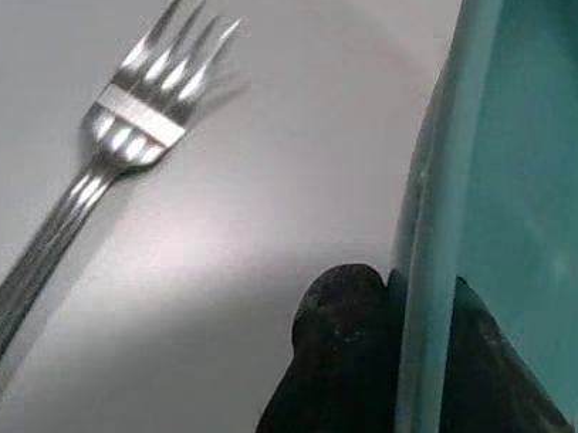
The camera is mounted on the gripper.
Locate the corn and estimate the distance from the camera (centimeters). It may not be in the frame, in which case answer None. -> None
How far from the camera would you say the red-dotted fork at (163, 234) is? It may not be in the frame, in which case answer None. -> None
